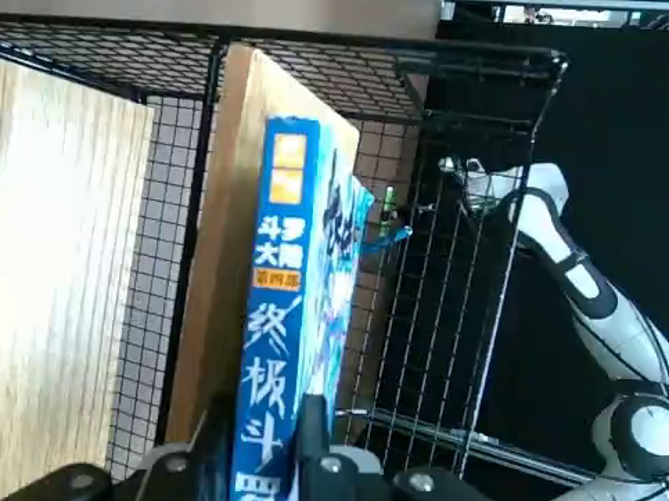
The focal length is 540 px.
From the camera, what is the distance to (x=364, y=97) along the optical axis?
10.43 inches

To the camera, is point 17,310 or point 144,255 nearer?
point 17,310

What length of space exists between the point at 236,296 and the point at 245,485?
72 mm

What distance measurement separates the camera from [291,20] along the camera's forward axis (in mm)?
547

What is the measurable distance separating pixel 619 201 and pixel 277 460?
4.261 ft

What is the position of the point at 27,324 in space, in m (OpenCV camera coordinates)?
(-0.166, 0.040, 0.278)

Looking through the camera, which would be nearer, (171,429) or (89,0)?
(171,429)

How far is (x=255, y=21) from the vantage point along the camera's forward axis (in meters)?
0.48

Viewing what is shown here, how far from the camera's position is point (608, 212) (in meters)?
1.25

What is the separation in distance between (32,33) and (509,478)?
1.42 meters

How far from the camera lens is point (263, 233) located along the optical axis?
129mm

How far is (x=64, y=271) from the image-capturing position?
29.8 centimetres

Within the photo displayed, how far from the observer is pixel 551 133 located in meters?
1.25

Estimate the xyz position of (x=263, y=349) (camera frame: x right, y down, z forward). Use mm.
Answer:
(-17, 24, 129)

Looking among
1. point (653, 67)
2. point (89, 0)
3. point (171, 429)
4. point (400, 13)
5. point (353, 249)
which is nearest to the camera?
point (171, 429)

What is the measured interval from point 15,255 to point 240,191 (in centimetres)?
16.0

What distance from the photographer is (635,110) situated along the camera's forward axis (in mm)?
1206

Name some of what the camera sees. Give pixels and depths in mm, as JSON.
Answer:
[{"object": "plank", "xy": [20, 284], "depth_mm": 269}]
